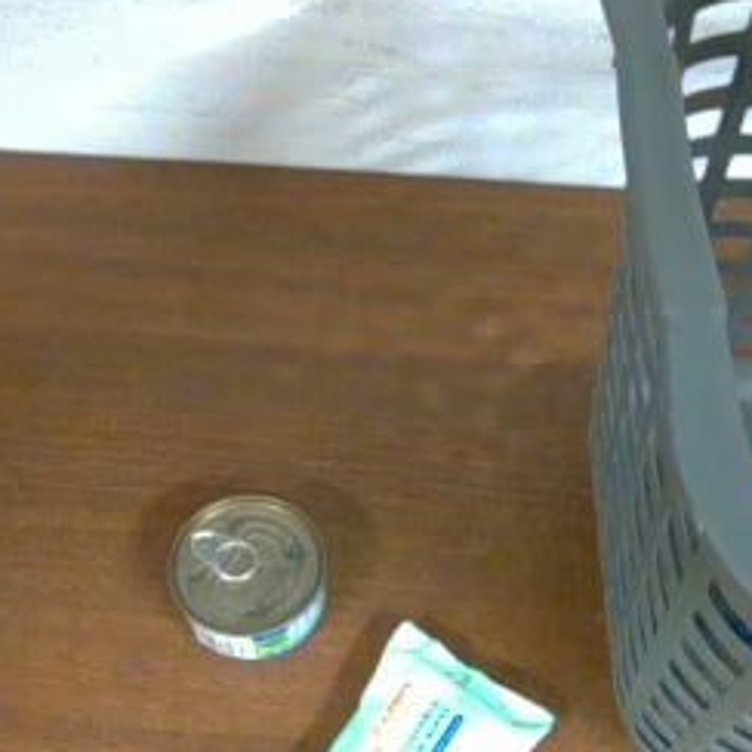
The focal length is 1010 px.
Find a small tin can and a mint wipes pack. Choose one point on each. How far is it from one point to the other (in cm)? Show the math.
Small tin can: pixel (248, 559), depth: about 48.5 cm
Mint wipes pack: pixel (439, 735), depth: about 44.9 cm
Difference across the image: about 11.9 cm
Depth difference = 48.5 - 44.9 = 3.6 cm
Distance = sqrt(difference across the image^2 + depth difference^2) = sqrt(11.9^2 + 3.6^2) = 12.4 cm
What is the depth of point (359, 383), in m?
0.57
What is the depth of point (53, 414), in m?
0.56
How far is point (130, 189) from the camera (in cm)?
64.6
